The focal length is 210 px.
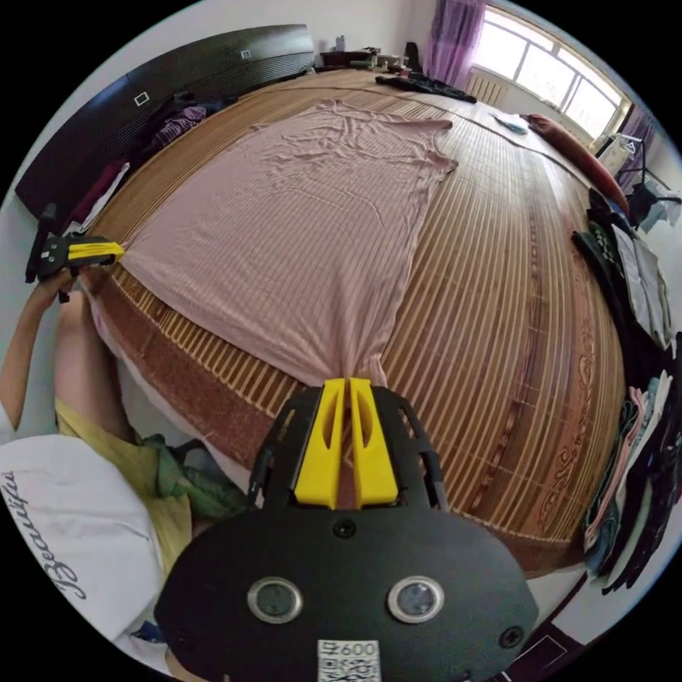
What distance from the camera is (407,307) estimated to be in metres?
0.185

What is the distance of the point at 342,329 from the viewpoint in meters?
0.176

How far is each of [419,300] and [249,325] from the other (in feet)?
0.516

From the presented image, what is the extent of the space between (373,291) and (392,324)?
3.5 cm

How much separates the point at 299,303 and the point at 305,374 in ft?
0.206

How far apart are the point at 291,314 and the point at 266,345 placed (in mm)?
34

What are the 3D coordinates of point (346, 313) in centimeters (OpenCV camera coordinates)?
(0.5, -2.4, 18.0)

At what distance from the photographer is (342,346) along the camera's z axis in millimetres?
173

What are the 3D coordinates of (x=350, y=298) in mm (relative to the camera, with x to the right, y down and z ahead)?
(8, -37, 184)

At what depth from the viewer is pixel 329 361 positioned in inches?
6.78

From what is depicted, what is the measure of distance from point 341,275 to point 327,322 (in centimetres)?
4.8

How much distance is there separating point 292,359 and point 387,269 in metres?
0.122

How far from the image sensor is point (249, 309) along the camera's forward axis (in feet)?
0.615

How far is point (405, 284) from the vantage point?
193 mm

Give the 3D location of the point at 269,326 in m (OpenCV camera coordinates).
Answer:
(-0.062, -0.013, 0.180)

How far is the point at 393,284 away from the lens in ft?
0.628

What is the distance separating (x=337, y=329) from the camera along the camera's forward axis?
17.7 centimetres

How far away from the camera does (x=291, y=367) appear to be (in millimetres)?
174
